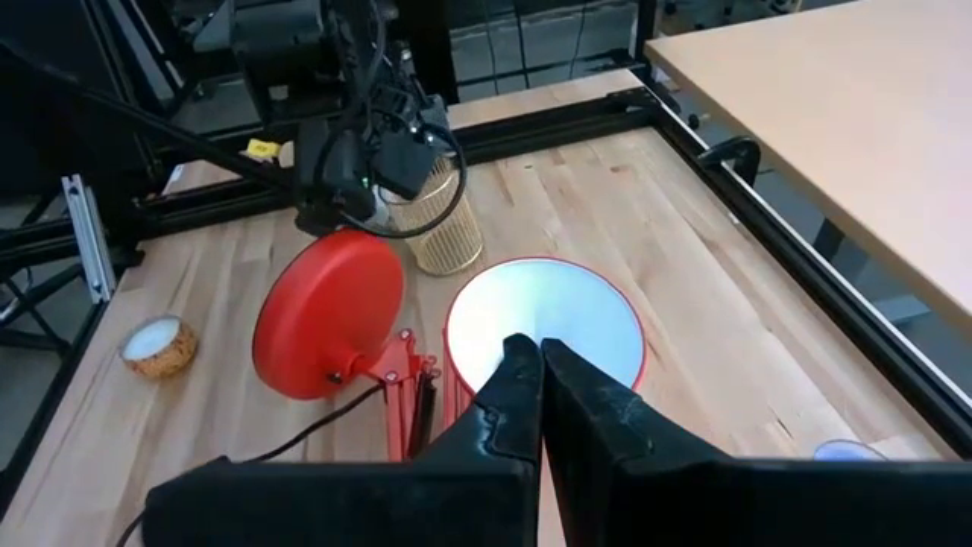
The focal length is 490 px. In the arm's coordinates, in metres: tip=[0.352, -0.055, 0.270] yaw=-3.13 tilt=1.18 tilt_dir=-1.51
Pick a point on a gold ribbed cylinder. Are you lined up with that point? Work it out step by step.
Gold ribbed cylinder: at (447, 249)
Spot straight below the gripper: below the image
Gap right in the image ≈ -0.091 m
Gap up in the image ≈ 0.336 m
Image right, in the arm's axes = (cos(yaw), sin(yaw)) = (cos(-3.13), sin(-3.13)) = (-1.000, -0.012)
Image up, in the arm's axes = (-sin(yaw), cos(yaw)) = (0.012, -1.000)
Move = gap right × image right + gap up × image up = -0.091 × (-1.000, -0.012) + 0.336 × (0.012, -1.000) = (0.095, -0.335) m
Goal = tip + move = (0.352, -0.055) + (0.095, -0.335) = (0.447, -0.390) m
Distance to move = √(0.095² + (-0.335)²) = 0.348 m
Lined up (within 0.02 m)? 0.348 ≥ 0.02, so no
